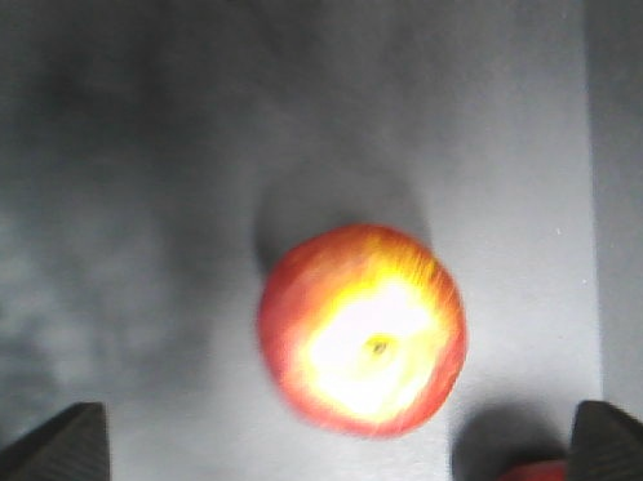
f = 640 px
Determine the physical width of the lighter red apple seen at (362, 332).
1) 131 mm
2) 64 mm
3) 31 mm
4) 269 mm
Answer: 2
Estimate how far from the lens the lighter red apple seen at (362, 332) is.
1) 645 mm
2) 188 mm
3) 348 mm
Answer: 2
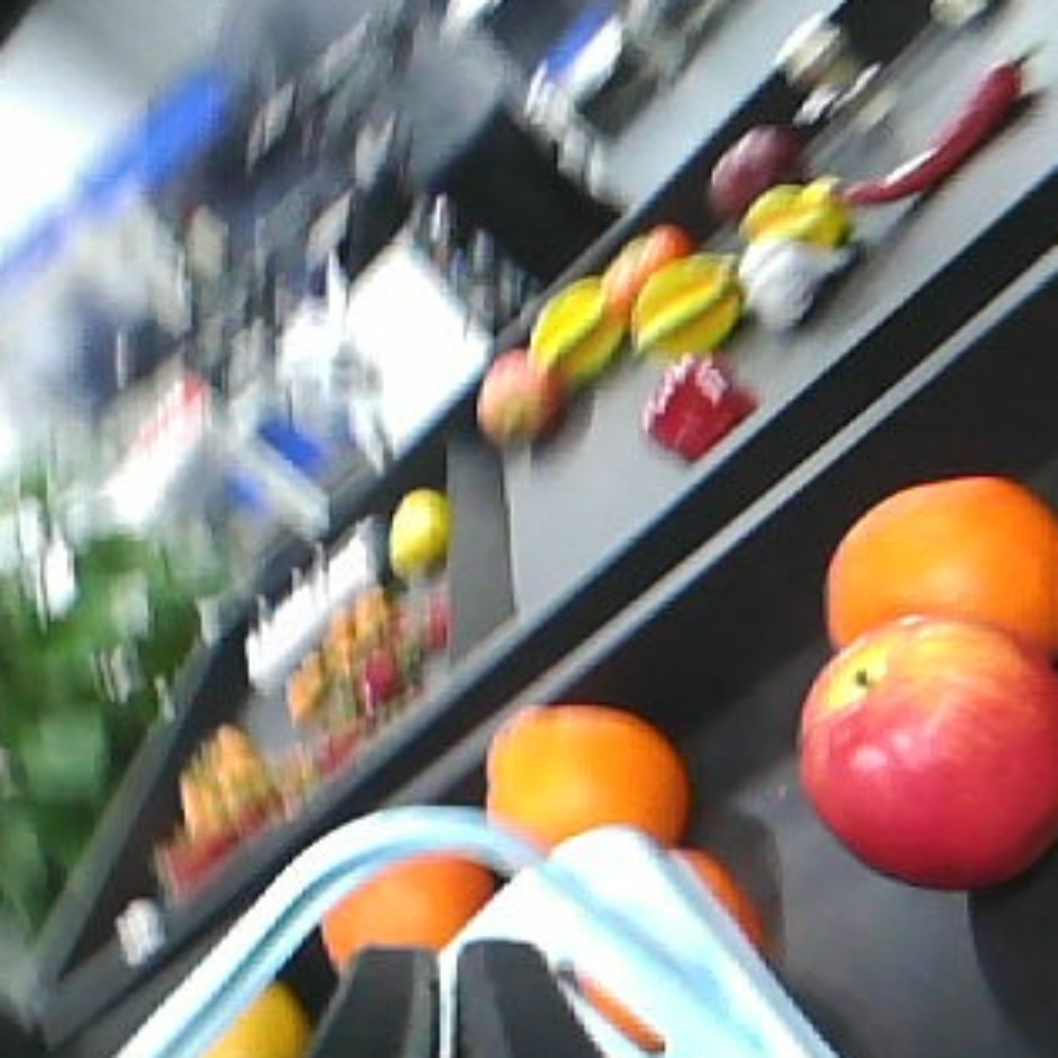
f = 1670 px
Estimate how far from the lens the lighter red apple seen at (945, 737) is.
1) 988 mm
2) 1759 mm
3) 555 mm
Answer: 3
